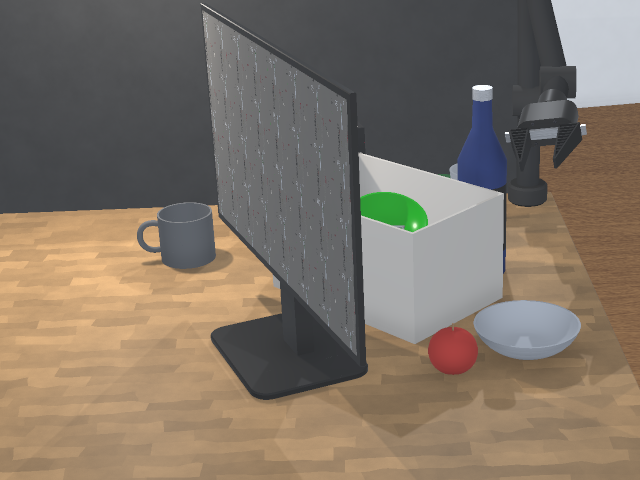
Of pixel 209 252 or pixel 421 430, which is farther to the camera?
pixel 209 252

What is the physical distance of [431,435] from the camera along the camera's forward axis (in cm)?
154.4

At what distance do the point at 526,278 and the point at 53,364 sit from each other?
737 millimetres

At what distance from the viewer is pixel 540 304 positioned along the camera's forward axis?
178.5cm

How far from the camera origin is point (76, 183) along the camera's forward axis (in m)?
2.51

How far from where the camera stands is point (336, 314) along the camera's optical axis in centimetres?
151.9

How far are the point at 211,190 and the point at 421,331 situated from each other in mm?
861

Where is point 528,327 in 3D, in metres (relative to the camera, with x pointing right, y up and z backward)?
(0.299, -0.125, -1.780)

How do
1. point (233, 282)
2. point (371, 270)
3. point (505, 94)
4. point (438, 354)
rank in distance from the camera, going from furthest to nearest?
point (505, 94)
point (233, 282)
point (371, 270)
point (438, 354)

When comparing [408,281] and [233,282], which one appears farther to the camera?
[233,282]

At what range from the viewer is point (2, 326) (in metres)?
1.88

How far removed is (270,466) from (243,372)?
0.730 feet

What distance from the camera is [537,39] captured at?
2.10 metres

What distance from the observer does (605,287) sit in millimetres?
3681

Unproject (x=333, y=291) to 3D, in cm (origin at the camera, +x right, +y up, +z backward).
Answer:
(1.6, -6.3, -151.3)

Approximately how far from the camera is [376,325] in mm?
1816

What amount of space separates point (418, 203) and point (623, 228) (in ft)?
7.51

